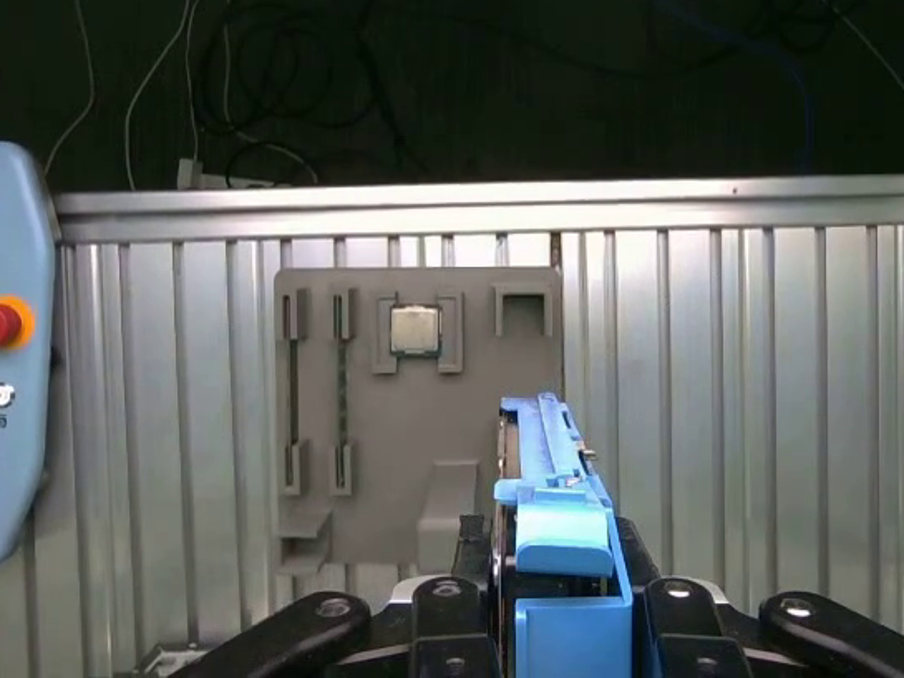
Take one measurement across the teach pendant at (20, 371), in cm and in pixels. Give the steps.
Physical size ≈ 27.1 cm
Edges: (20, 146), (20, 536)
Size in the image = 536 - 146 = 390 px
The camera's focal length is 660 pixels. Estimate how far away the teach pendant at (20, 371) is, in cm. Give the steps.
Depth = focal length * physical size / size in the image = 660 * 27.1 / 390 = 45.9 cm
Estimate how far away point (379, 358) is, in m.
0.47
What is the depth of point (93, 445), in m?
0.48
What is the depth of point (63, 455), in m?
0.48
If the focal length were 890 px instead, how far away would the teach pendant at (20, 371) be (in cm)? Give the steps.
Depth = focal length * physical size / size in the image = 890 * 27.1 / 390 = 61.8 cm
